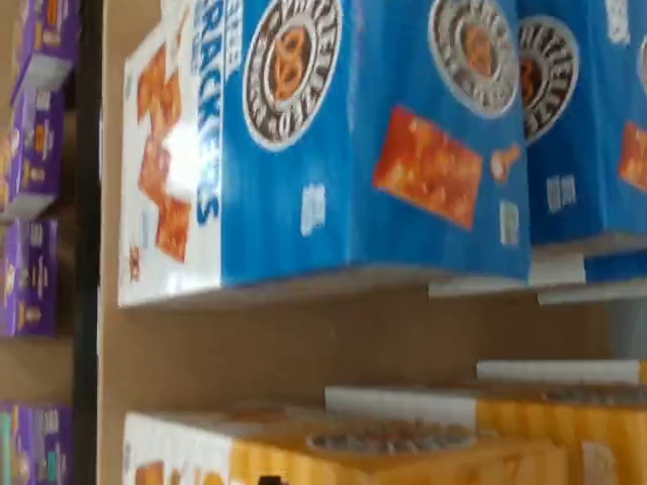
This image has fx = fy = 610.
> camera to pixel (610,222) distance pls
0.229 m
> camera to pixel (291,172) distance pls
0.185 m
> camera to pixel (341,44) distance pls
0.173 m
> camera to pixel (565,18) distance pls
0.249 m
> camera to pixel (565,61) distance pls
0.247 m
